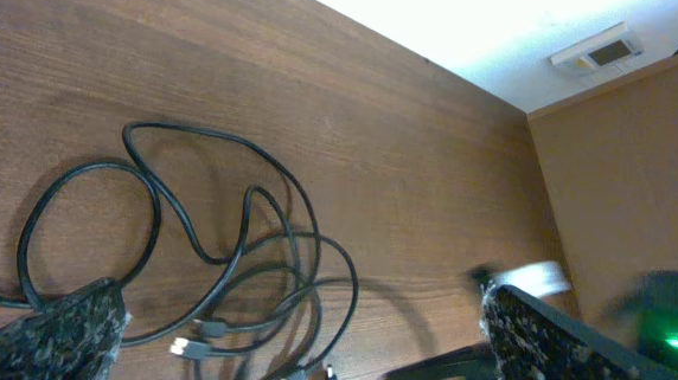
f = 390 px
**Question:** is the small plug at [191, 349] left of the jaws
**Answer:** Yes

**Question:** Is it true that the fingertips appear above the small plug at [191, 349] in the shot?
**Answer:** Yes.

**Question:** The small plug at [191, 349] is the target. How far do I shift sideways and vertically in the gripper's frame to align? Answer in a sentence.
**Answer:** Move the gripper 9.9 cm left and 19.4 cm down.

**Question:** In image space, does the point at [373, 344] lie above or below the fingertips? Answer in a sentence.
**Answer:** The point at [373, 344] appears below the fingertips in the camera image.

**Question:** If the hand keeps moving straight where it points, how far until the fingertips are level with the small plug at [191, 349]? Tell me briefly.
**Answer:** Something like 14.0 cm.

